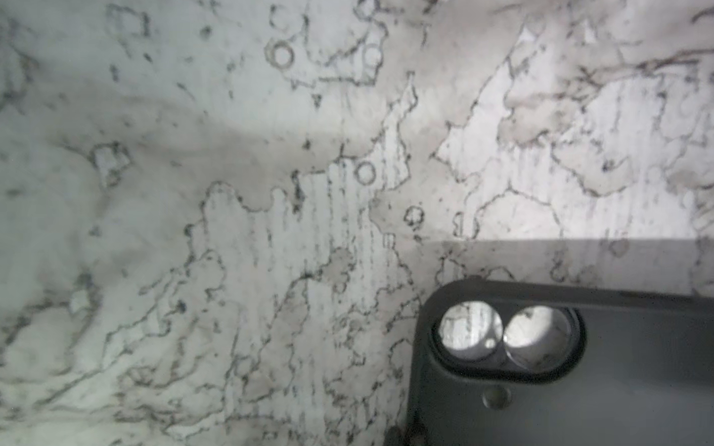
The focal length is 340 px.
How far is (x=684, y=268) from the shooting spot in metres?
0.084

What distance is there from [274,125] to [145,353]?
0.064m

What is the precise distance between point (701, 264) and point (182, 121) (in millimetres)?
141

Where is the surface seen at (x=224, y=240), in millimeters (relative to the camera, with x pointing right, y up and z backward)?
(-32, -5, -89)

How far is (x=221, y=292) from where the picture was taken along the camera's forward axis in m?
0.091

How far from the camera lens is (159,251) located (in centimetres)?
9.0

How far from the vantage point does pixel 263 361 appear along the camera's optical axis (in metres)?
0.092

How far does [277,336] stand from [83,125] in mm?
64

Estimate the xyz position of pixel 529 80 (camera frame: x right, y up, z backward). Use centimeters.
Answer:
(4.3, 3.3, -8.2)

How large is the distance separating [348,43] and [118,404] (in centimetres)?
10.5

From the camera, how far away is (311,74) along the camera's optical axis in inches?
3.32

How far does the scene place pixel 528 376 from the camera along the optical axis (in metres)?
0.088

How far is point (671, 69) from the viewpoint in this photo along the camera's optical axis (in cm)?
8.0

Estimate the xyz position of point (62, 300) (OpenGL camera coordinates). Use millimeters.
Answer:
(-72, -18, -93)

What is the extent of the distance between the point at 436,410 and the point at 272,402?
45 millimetres

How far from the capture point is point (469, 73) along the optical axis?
8.2 cm

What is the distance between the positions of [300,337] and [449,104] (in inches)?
2.67

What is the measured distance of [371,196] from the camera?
87 millimetres
